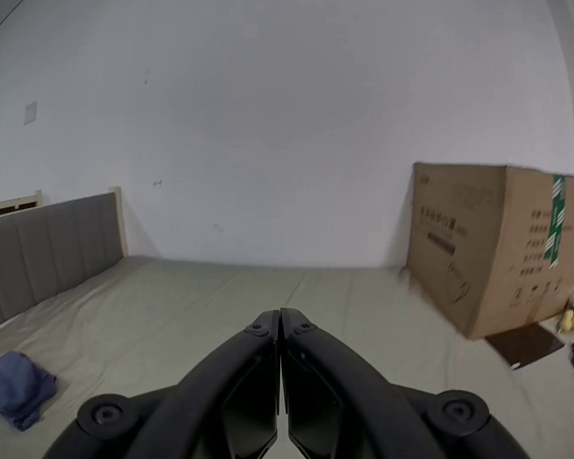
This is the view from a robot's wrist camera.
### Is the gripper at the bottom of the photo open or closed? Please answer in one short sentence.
The gripper appears to be closed, or very nearly so.

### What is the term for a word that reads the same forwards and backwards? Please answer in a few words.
A palindrome

### At what distance from the camera does the spot at pixel (483, 86) appear? Write numbers in words.
Eighty-one centimetres

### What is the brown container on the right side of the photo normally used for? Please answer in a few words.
Packing, shipping or storing goods

### Next: the spot at pixel (110, 82) or the big cardboard box at (495, 255), which is closer to the camera?
The big cardboard box at (495, 255)

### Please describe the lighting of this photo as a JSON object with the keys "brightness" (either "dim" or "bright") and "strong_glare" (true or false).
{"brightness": "dim", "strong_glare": false}

